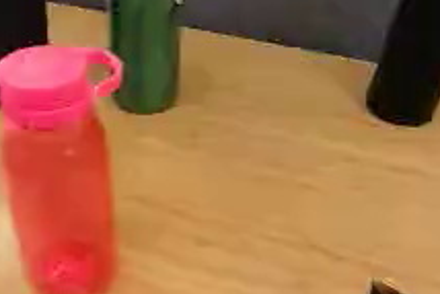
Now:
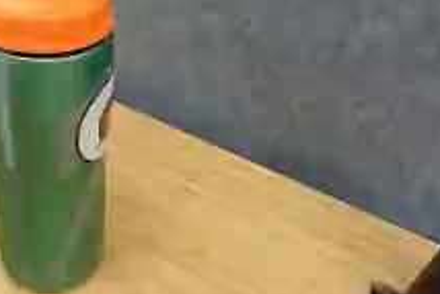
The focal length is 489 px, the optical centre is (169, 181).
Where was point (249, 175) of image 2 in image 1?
[256, 49]
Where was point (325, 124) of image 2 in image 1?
[302, 2]
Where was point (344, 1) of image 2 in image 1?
out of view
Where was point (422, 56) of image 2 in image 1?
out of view
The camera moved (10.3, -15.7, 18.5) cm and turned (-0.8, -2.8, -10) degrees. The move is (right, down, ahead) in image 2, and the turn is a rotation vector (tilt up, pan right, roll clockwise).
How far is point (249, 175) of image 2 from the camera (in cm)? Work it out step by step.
In image 1: (256, 49)
Lens distortion: small
Corrected for the turn = (256, 49) rotated by (0.8, 2.8, 10) degrees = (304, 60)
Disparity in y = 60 - 175 = -115 px
Pixels from centre = 60 - 181 = -121 px
Depth = (focal length * move down - pixels from centre * move ahead) / disparity = (489 * (-15.7) - (-121) * 18.5) / (-115) = (-7677.3 - (-2238.5)) / (-115) = -5438.8 / (-115) = 47.3 cm
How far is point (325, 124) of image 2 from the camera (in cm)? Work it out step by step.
In image 1: (302, 2)
Lens distortion: small
Corrected for the turn = (302, 2) rotated by (0.8, 2.8, 10) degrees = (359, 20)
Disparity in y = 20 - 124 = -104 px
Pixels from centre = 20 - 181 = -161 px
Depth = (focal length * move down - pixels from centre * move ahead) / disparity = (489 * (-15.7) - (-161) * 18.5) / (-104) = (-7677.3 - (-2978.5)) / (-104) = -4698.8 / (-104) = 45.2 cm
